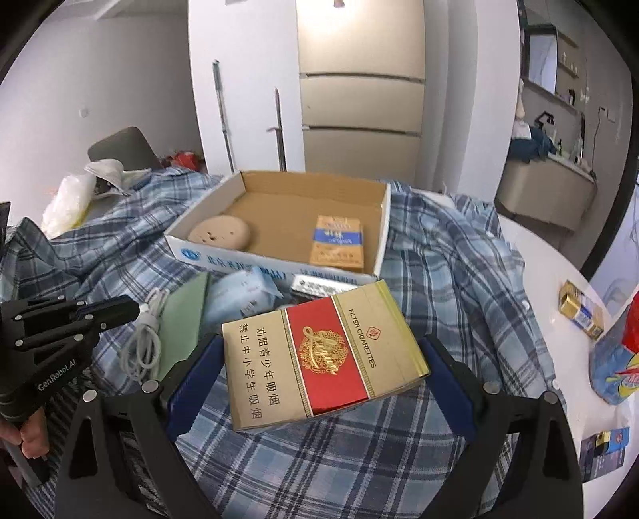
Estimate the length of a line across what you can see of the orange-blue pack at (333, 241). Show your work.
Physical span ~ 5.4 cm
Edges: (313, 239), (363, 245)
Span in pixels = sqrt((363 - 313)**2 + (245 - 239)**2) = 50 px
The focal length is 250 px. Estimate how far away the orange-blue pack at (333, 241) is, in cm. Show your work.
Distance from the camera = focal length * physical span / span in pixels = 250 * 5.4 / 50 = 27.0 cm
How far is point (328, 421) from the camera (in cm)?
14.6
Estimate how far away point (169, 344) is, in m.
0.168
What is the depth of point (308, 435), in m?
0.139
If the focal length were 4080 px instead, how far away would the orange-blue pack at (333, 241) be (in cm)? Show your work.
Distance from the camera = focal length * physical span / span in pixels = 4080 * 5.4 / 50 = 440.6 cm
